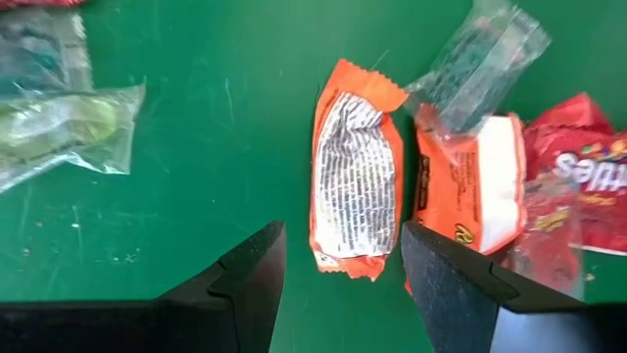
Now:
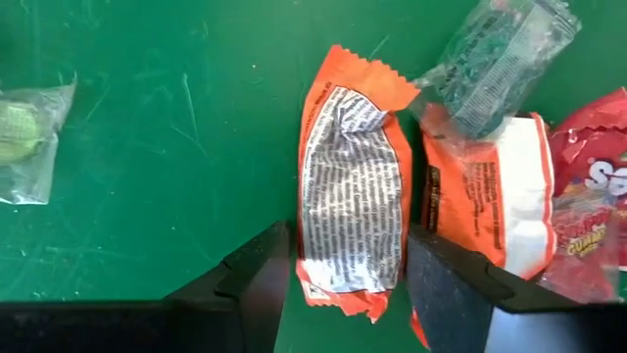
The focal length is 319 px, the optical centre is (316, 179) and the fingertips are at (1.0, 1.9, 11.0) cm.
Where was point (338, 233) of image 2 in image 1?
[344, 208]
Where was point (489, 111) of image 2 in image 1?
[470, 110]
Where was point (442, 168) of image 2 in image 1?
[431, 156]
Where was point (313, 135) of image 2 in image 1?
[324, 131]
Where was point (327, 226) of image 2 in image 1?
[336, 203]
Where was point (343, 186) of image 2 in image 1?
[348, 171]
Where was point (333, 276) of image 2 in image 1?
[340, 244]
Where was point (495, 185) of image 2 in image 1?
[475, 171]
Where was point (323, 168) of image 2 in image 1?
[332, 156]
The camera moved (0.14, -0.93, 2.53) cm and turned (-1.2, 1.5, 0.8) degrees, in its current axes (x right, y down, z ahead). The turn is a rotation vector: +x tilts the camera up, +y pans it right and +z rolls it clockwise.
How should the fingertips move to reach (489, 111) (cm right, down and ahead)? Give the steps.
Match in image 1: (470, 110)
Lens distortion: small
With the camera's turn undone = (470, 110) rotated by (1.2, -1.5, -0.8) degrees = (460, 102)
Shift in x = 460 - 489 = -29 px
Pixels from centre = 460 - 316 = 144 px
Depth = (focal length * move right - pixels from centre * move ahead) / shift = (319 * 0.14 - 144 * 2.53) / (-29) = (44.66 - 364.32) / (-29) = -319.66 / (-29) = 11.0 cm
Right of the camera = (x - centre x) * depth / focal length = (489 - 316) * 11.0 / 319 = 6.0 cm
Down from the camera = (y - centre y) * depth / focal length = (111 - 179) * 11.0 / 319 = -2.3 cm
Offset = (right, down, depth) - fingertips = (6.0, -2.3, 11.0) - (1.0, 1.9, 11.0) = (5.0, -4.2, 0.0) cm
Between the fingers? no
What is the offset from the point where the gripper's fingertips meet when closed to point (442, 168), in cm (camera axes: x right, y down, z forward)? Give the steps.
Match in image 1: (431, 156)
Lens distortion: small
With the camera's turn undone = (431, 156) rotated by (1.2, -1.5, -0.8) degrees = (421, 148)
Shift in x = 421 - 442 = -21 px
Pixels from centre = 421 - 316 = 105 px
Depth = (focal length * move right - pixels from centre * move ahead) / shift = (319 * 0.14 - 105 * 2.53) / (-21) = (44.66 - 265.65) / (-21) = -220.99 / (-21) = 10.5 cm
Right of the camera = (x - centre x) * depth / focal length = (442 - 316) * 10.5 / 319 = 4.1 cm
Down from the camera = (y - centre y) * depth / focal length = (168 - 179) * 10.5 / 319 = -0.4 cm
Offset = (right, down, depth) - fingertips = (4.1, -0.4, 10.5) - (1.0, 1.9, 11.0) = (3.1, -2.3, -0.5) cm
Between the fingers? no
